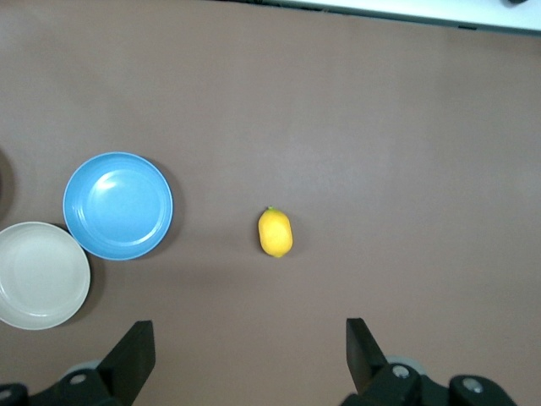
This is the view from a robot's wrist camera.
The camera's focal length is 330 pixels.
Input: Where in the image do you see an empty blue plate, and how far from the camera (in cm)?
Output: (118, 205), 61.3 centimetres
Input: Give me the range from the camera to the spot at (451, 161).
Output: Its depth is about 64.0 centimetres.
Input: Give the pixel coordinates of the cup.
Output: I can't spot any cup.
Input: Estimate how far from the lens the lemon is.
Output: It's 57.1 centimetres away.
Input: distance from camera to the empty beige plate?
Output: The empty beige plate sits about 60.5 centimetres away.
